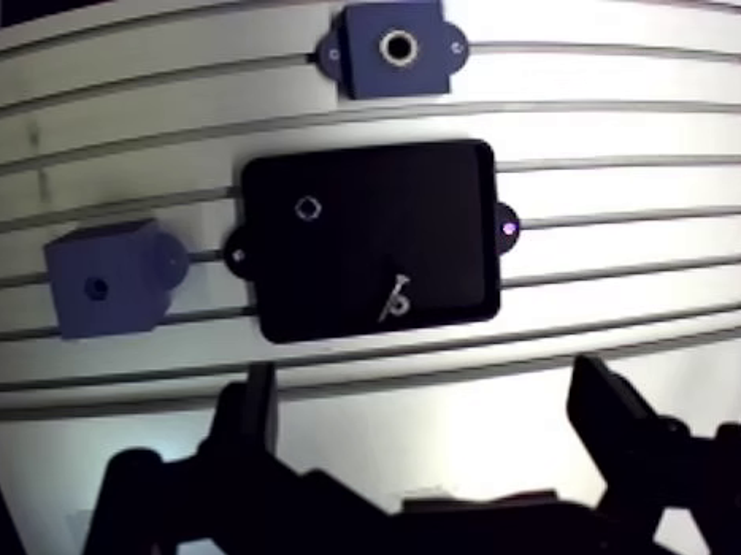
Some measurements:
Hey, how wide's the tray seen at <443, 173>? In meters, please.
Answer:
0.151 m
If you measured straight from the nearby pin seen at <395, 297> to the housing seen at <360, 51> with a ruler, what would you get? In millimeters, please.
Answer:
198 mm
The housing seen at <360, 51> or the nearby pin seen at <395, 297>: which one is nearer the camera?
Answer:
The housing
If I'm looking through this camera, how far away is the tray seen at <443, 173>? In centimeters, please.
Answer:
47.1 cm
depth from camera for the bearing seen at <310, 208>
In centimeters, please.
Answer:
47.4 cm
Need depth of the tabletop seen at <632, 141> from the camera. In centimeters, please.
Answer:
47.2 cm
